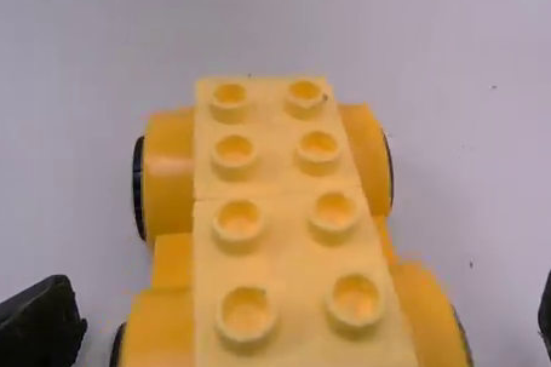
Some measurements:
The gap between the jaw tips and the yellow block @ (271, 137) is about 1.3 inches.
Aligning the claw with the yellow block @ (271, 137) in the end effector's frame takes 0.3 inches left and 1.1 inches up.
